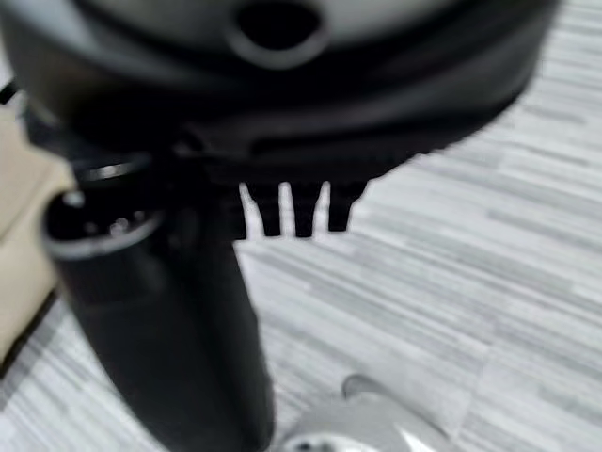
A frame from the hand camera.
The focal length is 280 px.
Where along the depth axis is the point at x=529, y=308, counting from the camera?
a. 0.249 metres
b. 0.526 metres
b
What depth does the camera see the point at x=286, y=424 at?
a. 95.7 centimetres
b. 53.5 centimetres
b
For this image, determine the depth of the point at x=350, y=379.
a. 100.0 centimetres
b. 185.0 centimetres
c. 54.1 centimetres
c
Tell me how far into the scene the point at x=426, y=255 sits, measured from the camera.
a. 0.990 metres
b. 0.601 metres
b
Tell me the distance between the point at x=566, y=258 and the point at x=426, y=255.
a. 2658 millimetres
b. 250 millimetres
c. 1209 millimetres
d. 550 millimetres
b
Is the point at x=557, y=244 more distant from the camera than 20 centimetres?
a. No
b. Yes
b
